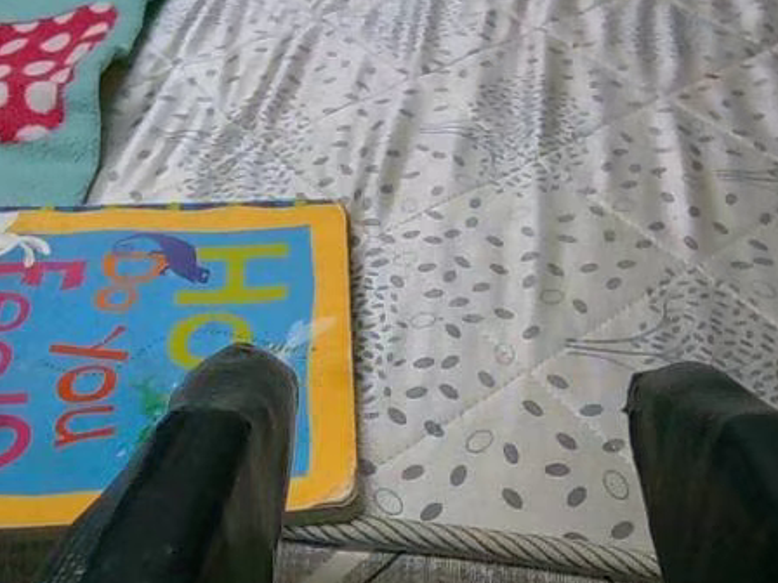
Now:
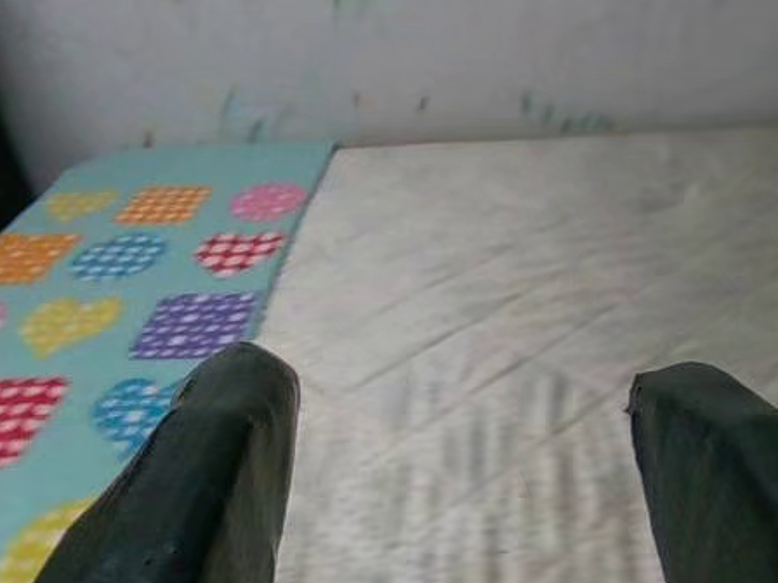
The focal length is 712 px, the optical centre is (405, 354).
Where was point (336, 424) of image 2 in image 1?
out of view
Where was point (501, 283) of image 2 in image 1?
out of view
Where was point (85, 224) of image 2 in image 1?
out of view
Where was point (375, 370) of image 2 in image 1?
out of view
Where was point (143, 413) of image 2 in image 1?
out of view
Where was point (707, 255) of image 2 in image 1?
out of view
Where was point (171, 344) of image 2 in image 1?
out of view
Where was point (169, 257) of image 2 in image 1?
out of view
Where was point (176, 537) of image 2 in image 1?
on the gripper
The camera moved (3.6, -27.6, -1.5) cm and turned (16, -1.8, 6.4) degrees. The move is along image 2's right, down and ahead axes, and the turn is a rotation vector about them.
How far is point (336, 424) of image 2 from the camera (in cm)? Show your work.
Same point in image 1: out of view, so can't triangulate
Estimated depth: about 67.5 cm
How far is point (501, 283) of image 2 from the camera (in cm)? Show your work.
Same point in image 1: out of view, so can't triangulate
Estimated depth: about 85.4 cm
